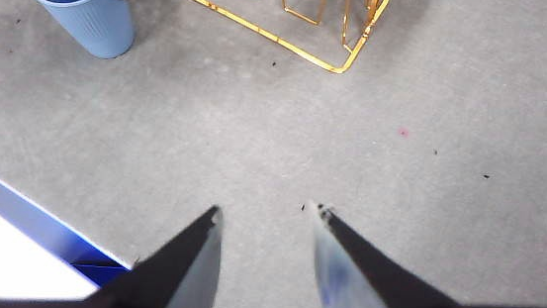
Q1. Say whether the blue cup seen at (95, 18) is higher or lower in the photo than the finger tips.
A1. higher

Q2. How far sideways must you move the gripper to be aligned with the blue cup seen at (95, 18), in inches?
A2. left: 6.6

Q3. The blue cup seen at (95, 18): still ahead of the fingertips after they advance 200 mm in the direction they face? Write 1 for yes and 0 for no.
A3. 1

